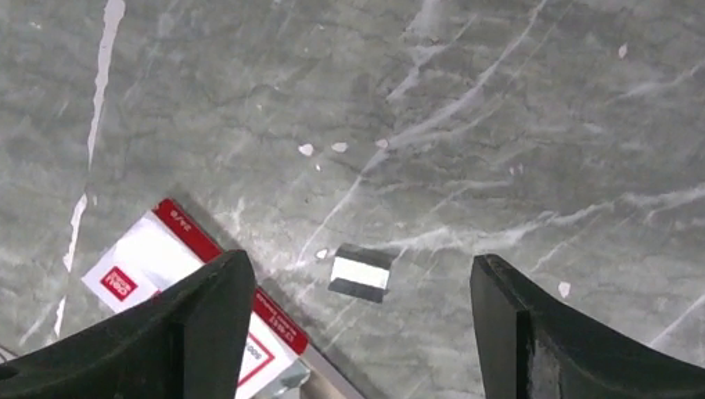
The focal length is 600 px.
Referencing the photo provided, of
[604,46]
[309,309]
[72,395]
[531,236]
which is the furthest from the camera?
[309,309]

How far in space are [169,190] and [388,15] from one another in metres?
0.092

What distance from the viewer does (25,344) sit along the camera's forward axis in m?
0.233

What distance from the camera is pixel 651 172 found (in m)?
0.174

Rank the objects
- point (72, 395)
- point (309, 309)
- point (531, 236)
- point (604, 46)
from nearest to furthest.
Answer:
point (72, 395)
point (604, 46)
point (531, 236)
point (309, 309)

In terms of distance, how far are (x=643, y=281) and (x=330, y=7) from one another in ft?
0.421

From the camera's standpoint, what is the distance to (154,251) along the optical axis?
0.195m

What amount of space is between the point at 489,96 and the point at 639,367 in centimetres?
11.6

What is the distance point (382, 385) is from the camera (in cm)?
21.2

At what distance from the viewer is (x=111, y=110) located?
0.198 m

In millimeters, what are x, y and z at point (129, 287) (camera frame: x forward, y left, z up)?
(201, 73, -29)

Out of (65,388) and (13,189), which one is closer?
(65,388)

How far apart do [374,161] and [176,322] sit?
0.101 m

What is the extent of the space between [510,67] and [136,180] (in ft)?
0.414

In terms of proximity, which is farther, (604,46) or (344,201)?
(344,201)

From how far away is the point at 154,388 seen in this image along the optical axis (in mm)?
89

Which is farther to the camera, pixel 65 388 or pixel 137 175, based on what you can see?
pixel 137 175

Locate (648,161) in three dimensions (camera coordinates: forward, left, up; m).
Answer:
(0.173, -0.088, 0.011)

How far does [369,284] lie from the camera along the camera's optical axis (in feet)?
0.657

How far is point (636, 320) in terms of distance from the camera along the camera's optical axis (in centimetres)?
18.9

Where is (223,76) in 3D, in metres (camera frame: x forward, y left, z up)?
(0.188, 0.040, 0.038)

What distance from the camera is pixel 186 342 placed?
103mm

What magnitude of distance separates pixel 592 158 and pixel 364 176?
6.9cm
